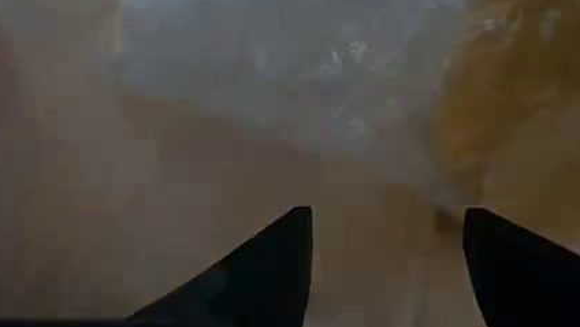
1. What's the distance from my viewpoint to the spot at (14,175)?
Its depth is about 12.6 cm.
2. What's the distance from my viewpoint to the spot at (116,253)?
Its depth is about 12.2 cm.
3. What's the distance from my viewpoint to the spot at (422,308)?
Its depth is about 13.0 cm.
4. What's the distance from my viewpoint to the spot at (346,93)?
Its depth is about 16.1 cm.
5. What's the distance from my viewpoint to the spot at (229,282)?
Its depth is about 6.9 cm.
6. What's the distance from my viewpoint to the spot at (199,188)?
Its depth is about 13.5 cm.
